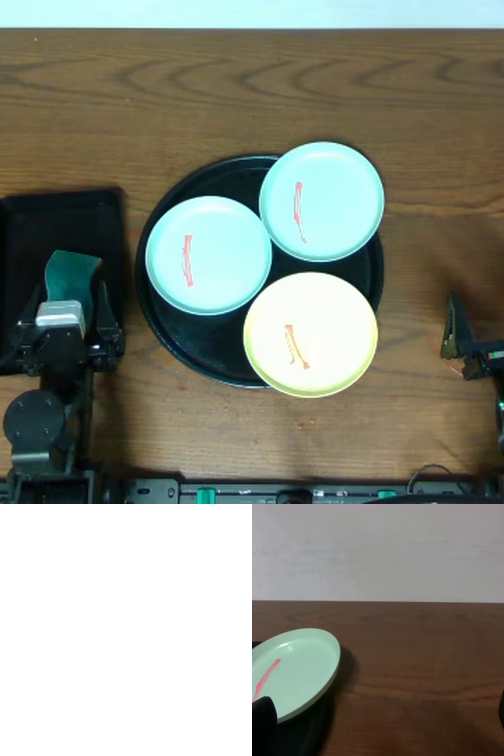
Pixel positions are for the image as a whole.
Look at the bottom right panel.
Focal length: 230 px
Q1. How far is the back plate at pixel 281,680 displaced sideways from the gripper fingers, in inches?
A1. Best guess: 6.0 inches left.

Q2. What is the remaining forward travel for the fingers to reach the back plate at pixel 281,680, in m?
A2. Roughly 0.210 meters ahead of the tips.

